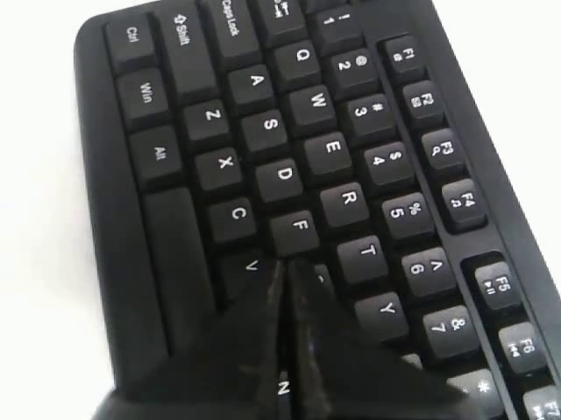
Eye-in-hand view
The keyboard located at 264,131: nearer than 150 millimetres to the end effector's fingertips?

yes

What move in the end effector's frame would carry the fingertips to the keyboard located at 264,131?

7 millimetres to the left, then 40 millimetres up, then 51 millimetres forward

